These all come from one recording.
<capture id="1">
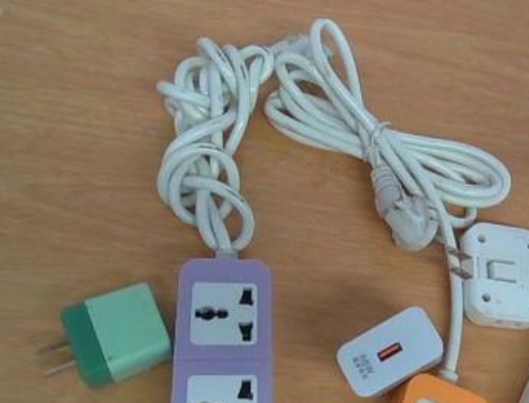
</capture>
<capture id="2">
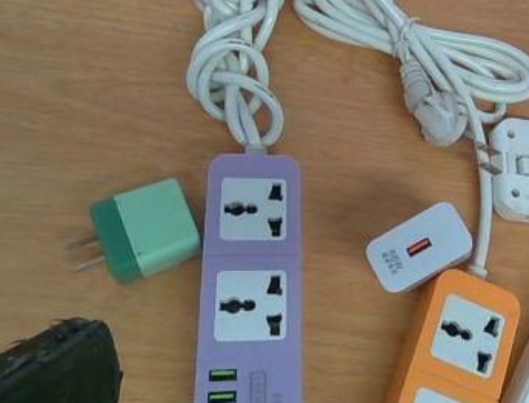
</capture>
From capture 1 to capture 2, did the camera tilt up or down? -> down
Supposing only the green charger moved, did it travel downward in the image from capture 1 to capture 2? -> no
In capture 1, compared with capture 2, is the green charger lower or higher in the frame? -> lower
